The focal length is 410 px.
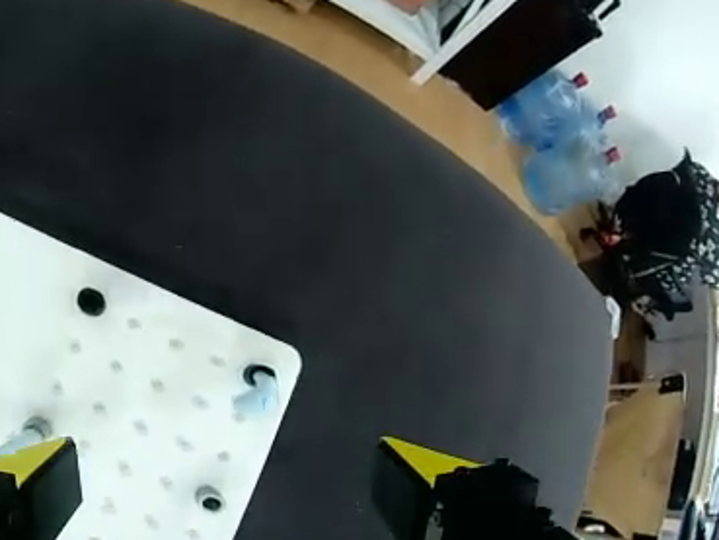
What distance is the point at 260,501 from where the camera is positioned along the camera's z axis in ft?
0.563

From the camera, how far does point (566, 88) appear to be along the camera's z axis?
4.818 ft

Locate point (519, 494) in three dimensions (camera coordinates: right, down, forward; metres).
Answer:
(0.038, 0.045, 0.075)

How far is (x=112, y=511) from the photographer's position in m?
0.128

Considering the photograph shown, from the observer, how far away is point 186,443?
0.504 feet

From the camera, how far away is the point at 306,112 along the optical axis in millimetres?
240

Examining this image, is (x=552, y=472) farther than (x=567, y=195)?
No

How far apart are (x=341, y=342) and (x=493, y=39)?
1.602 m

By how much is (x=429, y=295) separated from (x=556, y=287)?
0.164 meters

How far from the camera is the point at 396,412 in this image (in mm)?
224

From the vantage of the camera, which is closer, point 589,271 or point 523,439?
point 523,439

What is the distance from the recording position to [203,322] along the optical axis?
0.560 ft

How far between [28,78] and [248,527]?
266 mm

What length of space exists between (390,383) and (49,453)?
18.2 centimetres

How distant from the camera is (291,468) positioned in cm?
18.4

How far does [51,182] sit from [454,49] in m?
1.516

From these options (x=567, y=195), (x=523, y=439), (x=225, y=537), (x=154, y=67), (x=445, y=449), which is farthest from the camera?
(x=567, y=195)

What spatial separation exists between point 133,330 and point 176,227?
0.055 metres

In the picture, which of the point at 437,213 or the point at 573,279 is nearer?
the point at 437,213

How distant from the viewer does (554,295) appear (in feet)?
1.116

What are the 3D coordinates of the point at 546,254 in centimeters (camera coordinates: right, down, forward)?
(17.1, -1.6, 34.6)

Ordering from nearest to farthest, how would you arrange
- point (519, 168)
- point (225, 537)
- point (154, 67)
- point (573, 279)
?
point (225, 537) < point (154, 67) < point (573, 279) < point (519, 168)

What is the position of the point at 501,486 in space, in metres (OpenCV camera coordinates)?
(0.034, 0.044, 0.077)
